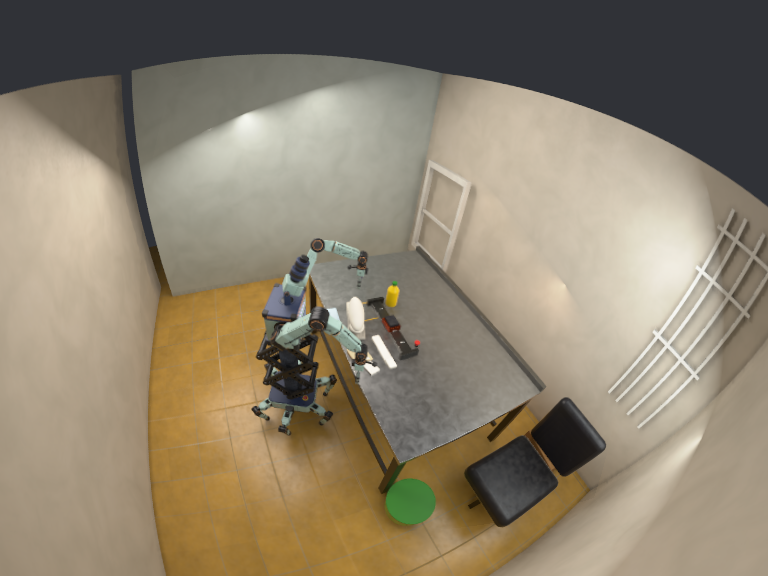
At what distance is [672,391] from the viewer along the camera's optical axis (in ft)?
4.663

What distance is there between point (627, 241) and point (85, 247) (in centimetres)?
385.7

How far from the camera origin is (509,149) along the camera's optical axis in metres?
2.515

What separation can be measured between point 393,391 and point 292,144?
8.567 feet

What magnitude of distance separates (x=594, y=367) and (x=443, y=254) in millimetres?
2245

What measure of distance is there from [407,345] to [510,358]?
81.4 centimetres

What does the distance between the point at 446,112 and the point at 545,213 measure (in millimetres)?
1757

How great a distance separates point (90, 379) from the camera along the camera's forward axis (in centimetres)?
130.8

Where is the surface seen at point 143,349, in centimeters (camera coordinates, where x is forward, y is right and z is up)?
(240.9, -239.9, -61.3)

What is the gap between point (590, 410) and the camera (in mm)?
2110

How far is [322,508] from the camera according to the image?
1.872 m

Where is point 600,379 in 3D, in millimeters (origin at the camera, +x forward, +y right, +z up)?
(2019, 1756, -742)

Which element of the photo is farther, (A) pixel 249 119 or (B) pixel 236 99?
(A) pixel 249 119

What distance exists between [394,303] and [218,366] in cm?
185.4

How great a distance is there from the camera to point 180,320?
305.0 centimetres

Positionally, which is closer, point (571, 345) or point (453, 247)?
point (571, 345)

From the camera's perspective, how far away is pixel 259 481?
194.2 centimetres

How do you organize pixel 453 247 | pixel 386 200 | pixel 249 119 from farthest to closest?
pixel 386 200 → pixel 453 247 → pixel 249 119

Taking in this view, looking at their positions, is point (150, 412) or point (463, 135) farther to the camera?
point (463, 135)

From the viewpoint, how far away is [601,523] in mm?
1106

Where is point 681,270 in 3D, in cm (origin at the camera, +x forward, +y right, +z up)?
(134.0, 190.8, 11.2)

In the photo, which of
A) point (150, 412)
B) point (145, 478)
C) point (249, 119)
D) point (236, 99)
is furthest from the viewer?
point (249, 119)

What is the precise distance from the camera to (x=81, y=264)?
1415 mm
